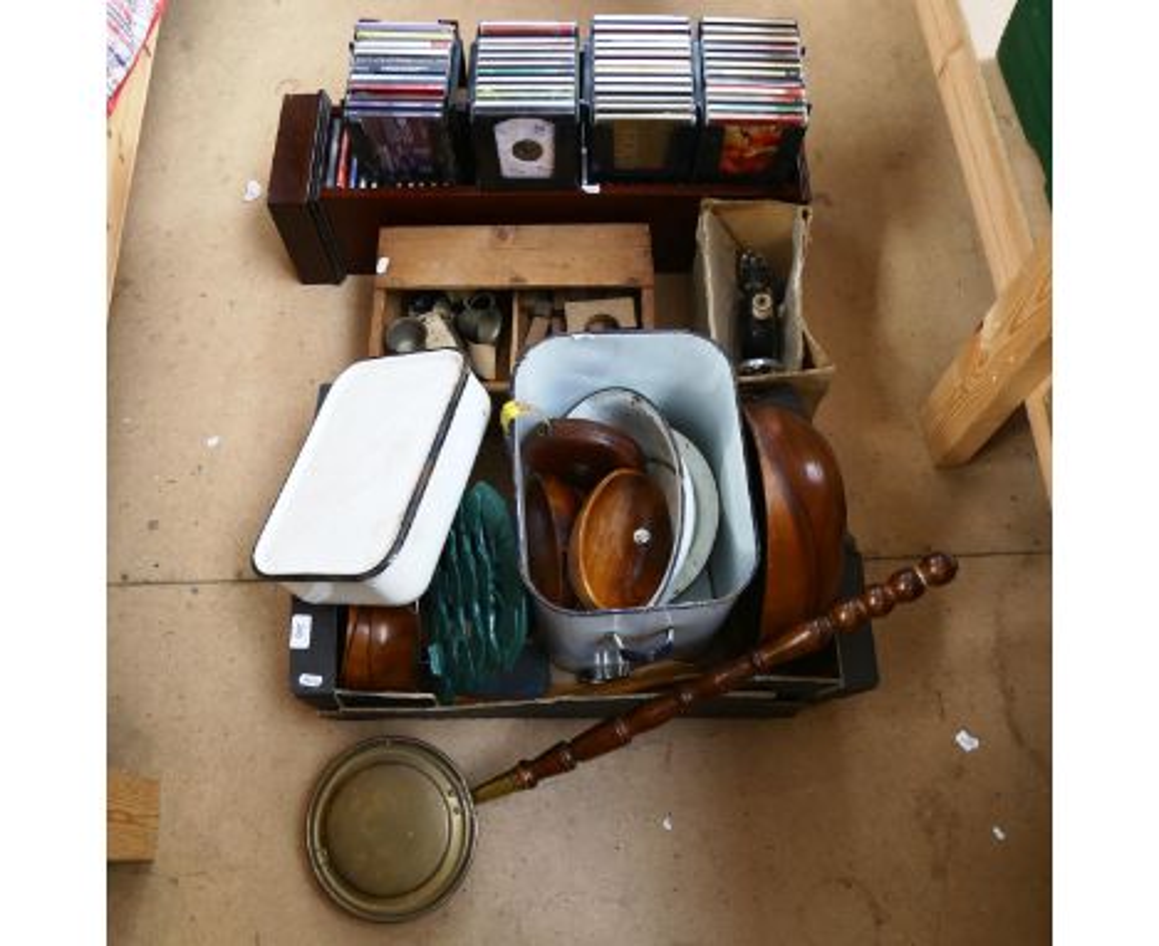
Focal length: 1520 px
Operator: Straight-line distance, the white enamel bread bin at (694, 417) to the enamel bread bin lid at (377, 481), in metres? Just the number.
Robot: 0.40
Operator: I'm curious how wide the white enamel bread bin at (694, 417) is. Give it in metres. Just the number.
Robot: 0.27
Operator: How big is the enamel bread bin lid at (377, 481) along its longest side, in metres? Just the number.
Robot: 0.32
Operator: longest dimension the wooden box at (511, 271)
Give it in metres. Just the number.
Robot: 0.37
